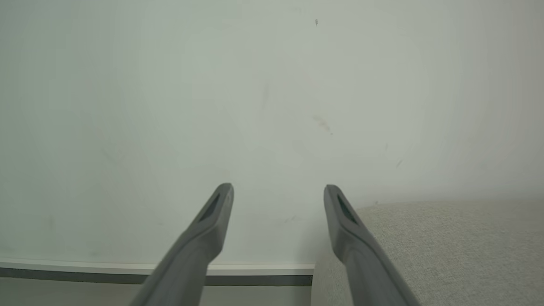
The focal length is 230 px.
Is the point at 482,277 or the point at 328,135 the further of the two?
the point at 328,135

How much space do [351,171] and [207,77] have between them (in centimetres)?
32.4

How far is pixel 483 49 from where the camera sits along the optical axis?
0.376 metres

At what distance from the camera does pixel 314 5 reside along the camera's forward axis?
37.0 centimetres

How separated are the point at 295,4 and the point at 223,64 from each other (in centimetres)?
14.5

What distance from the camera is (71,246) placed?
55.4 cm

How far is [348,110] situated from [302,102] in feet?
0.283

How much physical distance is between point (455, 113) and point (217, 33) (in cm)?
44.4

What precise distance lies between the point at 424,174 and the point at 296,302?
42.3 centimetres

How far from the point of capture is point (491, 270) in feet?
0.644

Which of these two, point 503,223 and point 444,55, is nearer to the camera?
point 503,223

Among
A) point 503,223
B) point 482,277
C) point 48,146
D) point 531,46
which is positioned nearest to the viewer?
point 482,277

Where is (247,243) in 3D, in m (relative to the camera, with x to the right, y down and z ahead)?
(-0.061, 0.220, 0.538)

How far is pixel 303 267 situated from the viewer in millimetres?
553

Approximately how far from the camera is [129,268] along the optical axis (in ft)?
1.819

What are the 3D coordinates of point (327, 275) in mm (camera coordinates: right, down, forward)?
(78, 172, 303)

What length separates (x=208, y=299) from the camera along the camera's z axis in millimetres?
538

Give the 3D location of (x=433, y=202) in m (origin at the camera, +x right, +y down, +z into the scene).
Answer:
(0.247, 0.076, 0.333)

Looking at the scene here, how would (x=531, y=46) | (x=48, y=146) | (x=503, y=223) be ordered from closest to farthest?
(x=503, y=223)
(x=531, y=46)
(x=48, y=146)

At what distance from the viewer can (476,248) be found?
0.224 m

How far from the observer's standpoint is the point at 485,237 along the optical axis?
0.773 ft

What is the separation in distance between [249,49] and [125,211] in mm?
436

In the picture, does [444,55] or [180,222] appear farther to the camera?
[180,222]
